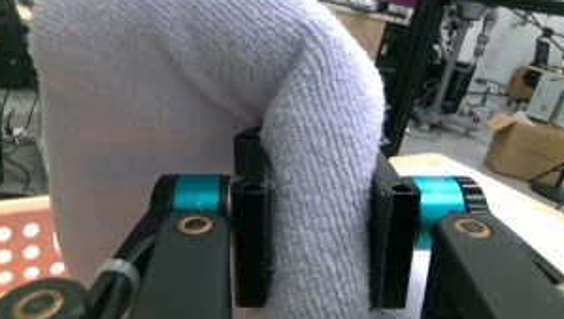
Input: Which of the two, the point at column 385, row 23 or the point at column 391, row 195, is further from the camera?
Output: the point at column 385, row 23
Input: which is nearer, the point at column 470, row 261 or the thick terry towel located at column 199, row 104
Output: the point at column 470, row 261
Input: Estimate depth: the point at column 342, row 133.
Output: approximately 8.3 cm
